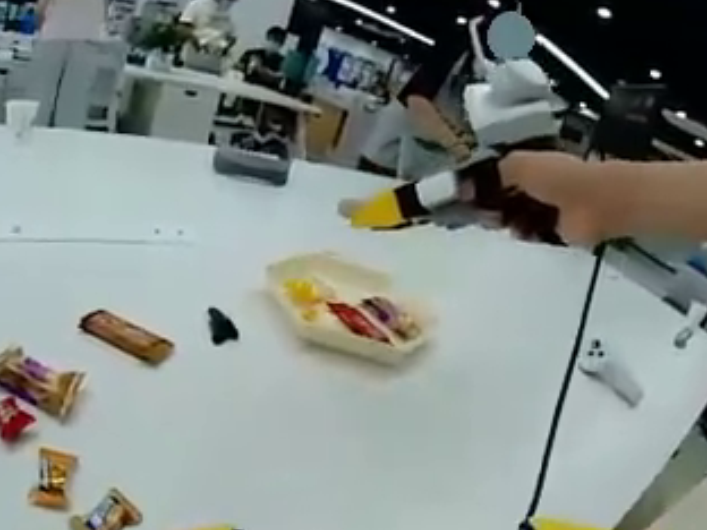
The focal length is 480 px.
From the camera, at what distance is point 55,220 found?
21.54 inches

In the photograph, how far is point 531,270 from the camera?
1.131 m

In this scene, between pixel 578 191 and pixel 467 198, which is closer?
pixel 578 191

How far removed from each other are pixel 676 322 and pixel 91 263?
1594 mm

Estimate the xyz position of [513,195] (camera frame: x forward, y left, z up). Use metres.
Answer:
(0.366, -0.126, 0.056)

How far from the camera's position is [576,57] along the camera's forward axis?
16.236 ft

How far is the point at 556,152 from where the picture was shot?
0.348 m

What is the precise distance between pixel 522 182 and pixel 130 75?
2825 mm

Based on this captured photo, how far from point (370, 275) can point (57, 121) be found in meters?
2.217

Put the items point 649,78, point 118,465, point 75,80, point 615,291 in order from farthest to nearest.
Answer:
point 649,78 → point 75,80 → point 615,291 → point 118,465

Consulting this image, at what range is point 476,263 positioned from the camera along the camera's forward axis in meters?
1.007

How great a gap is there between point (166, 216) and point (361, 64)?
18.035 ft

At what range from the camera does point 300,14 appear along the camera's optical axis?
3.652 metres

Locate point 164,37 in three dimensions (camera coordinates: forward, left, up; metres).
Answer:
(2.815, 1.275, 1.550)

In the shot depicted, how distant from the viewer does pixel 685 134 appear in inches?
193.17

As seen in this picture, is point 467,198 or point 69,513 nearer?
point 69,513

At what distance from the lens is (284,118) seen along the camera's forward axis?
3.770 metres

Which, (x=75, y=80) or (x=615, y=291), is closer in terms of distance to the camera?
(x=615, y=291)

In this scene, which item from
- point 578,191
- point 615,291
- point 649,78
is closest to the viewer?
point 578,191

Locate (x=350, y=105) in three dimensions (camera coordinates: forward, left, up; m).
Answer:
(4.860, 0.045, 1.675)

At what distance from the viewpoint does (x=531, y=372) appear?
2.011ft

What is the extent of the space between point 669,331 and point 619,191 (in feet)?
3.736

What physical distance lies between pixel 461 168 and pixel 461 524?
27.8 cm
